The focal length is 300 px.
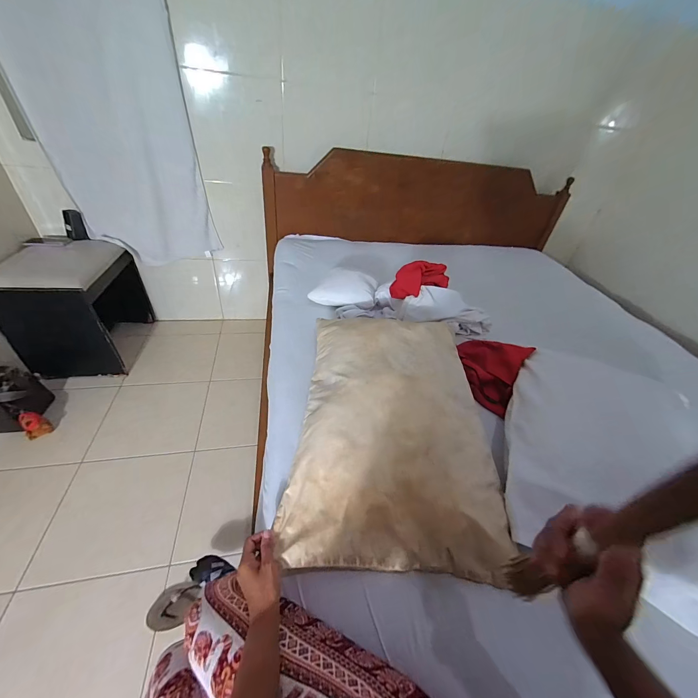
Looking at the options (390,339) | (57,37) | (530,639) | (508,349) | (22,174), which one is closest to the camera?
(530,639)

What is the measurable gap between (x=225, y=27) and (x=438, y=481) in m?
1.757

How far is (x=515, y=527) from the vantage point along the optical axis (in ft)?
1.709

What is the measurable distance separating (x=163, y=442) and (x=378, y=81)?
1833 millimetres

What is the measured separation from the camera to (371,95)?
137.3cm

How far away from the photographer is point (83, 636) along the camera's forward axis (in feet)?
2.720

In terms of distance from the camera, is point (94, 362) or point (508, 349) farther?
point (94, 362)

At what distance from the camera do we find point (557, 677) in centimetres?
42.7

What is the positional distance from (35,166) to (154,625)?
187.8 cm

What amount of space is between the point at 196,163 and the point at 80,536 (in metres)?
1.599

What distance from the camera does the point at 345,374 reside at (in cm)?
69.1

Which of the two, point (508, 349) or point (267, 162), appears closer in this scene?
point (508, 349)

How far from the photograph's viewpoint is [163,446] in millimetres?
1294

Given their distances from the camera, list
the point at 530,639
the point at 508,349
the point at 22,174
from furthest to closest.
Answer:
1. the point at 22,174
2. the point at 508,349
3. the point at 530,639

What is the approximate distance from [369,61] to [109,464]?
198.5 centimetres

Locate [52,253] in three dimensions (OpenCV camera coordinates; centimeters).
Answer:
(-134.0, -43.3, 137.5)

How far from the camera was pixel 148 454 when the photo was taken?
125.7 cm

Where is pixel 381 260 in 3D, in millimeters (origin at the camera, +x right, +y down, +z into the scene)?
(162, -434, 1497)

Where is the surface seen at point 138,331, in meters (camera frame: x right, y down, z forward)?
(-1.287, -0.106, 1.858)

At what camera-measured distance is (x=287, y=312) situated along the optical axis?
1.101 meters

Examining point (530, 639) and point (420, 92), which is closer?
point (530, 639)

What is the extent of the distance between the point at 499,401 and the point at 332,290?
66.5 cm

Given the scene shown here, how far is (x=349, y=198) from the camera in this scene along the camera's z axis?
158.3 centimetres
